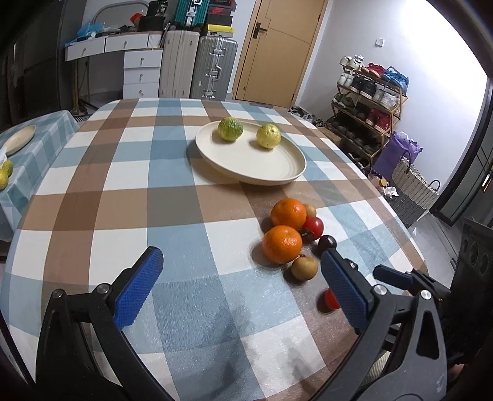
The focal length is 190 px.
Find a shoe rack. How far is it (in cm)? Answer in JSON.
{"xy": [370, 101], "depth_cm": 129.9}
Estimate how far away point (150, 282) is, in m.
0.089
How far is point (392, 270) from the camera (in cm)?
15.6
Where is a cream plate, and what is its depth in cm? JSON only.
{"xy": [253, 166], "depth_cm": 31.6}
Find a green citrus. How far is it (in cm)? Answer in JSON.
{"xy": [230, 129], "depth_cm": 33.3}
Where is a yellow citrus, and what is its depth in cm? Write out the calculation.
Position in the image: (269, 135)
Edge pixels: (260, 126), (275, 146)
Apparent size = √((275 - 260)² + (146 - 126)²) = 25 px
True size ≈ 4.8 cm
Distance from the camera = focal length · true size / apparent size = 190 · 4.8 / 25 = 36.5 cm
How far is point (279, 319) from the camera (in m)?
0.147
